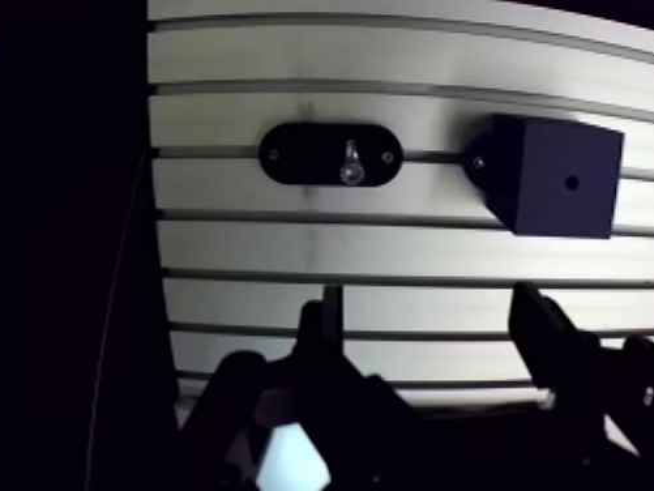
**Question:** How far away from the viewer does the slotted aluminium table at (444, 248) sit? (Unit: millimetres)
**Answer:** 388 millimetres

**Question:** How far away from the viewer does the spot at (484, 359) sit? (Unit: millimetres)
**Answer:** 417 millimetres

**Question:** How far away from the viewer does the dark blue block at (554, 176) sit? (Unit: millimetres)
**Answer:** 295 millimetres

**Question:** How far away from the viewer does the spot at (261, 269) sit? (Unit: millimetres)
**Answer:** 399 millimetres

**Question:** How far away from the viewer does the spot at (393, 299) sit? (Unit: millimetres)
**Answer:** 402 millimetres

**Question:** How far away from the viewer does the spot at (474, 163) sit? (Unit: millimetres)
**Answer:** 356 millimetres

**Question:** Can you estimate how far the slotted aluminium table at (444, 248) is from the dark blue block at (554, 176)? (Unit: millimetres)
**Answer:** 116 millimetres

